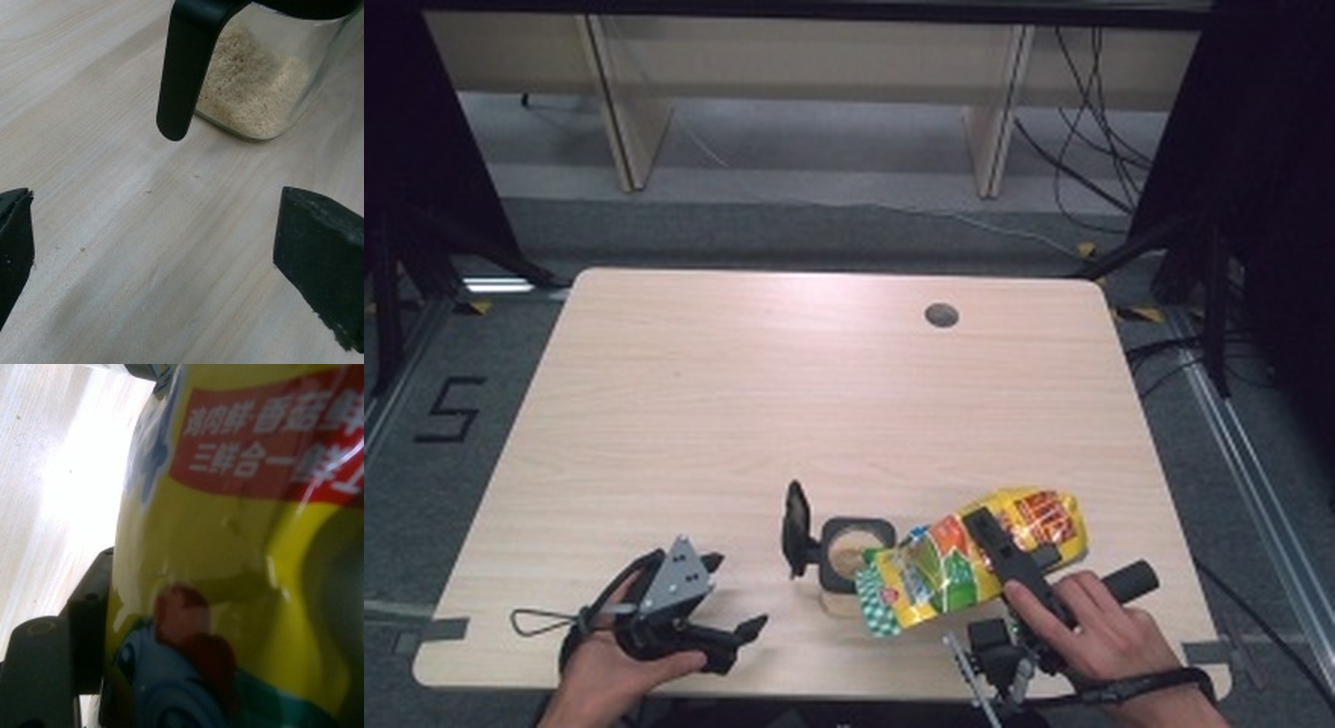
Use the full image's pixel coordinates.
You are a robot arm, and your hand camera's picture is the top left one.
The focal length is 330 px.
Relative to the camera, the jar at pixel <255, 97> sits at a depth of 15.5 cm.
The distance from the camera to point <270, 105> comes out to 15.7 cm.
In camera coordinates, point <29, 119> has a depth of 16.5 cm.
The distance of the jar at pixel <255, 97> from point <29, 119> is about 11.4 cm.
The distance from the camera to point <285, 332> comes out to 12.5 cm.
Comparing how far point <210, 20> and point <240, 251> are from the camera, the farther is point <240, 251>.
The straight-line distance between point <285, 332> and point <126, 204> is 7.8 cm.
